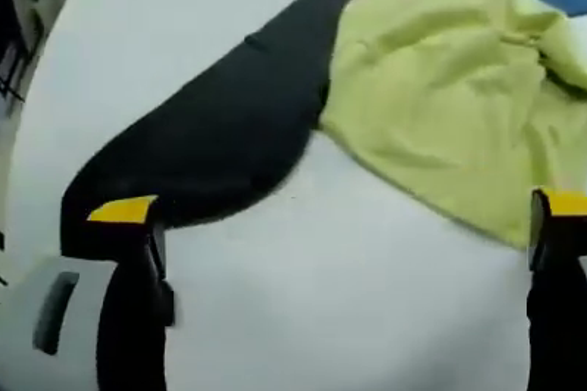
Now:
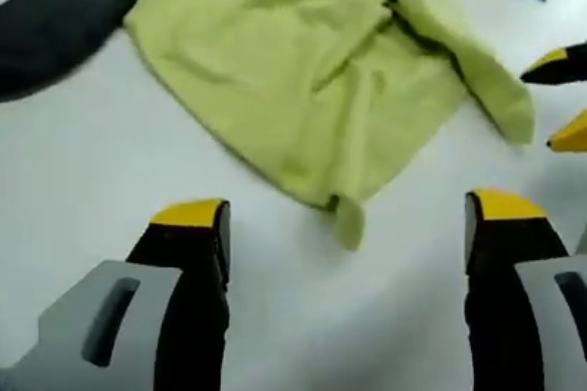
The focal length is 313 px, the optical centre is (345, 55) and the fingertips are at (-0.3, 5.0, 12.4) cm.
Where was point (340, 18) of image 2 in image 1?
[510, 84]
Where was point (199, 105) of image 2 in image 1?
[424, 191]
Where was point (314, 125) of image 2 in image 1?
[517, 186]
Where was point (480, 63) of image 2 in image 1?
out of view
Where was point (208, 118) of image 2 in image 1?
[435, 201]
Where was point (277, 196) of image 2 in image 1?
[503, 249]
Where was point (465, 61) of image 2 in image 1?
out of view
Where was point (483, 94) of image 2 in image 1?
out of view
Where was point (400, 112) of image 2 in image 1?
[573, 158]
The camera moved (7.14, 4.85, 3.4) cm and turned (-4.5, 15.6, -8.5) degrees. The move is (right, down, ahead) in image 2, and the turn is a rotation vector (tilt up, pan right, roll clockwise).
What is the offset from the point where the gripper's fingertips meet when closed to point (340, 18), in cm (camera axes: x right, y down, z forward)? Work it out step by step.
Same point in image 1: (510, 84)
Lens distortion: too large to triangulate
Depth by eye ≈ 23.7 cm
Right of the camera = (x - centre x) · depth / focal length = (340 - 345) · 23.7 / 313 = -0.4 cm
Down from the camera = (y - centre y) · depth / focal length = (18 - 55) · 23.7 / 313 = -2.8 cm
Offset = (right, down, depth) - fingertips = (-0.4, -2.8, 23.7) - (-0.3, 5.0, 12.4) = (-0.1, -7.8, 11.3) cm
Is that point where the fingertips would close? no
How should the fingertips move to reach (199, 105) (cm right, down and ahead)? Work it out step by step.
Same point in image 1: (424, 191)
Lens distortion: too large to triangulate
Depth by eye ≈ 16.3 cm
Right of the camera ≈ -8.3 cm
Down from the camera ≈ 2.8 cm
Offset = (right, down, depth) - fingertips = (-8.3, 2.8, 16.3) - (-0.3, 5.0, 12.4) = (-8.0, -2.2, 3.9) cm
Is that point where the fingertips would close? no
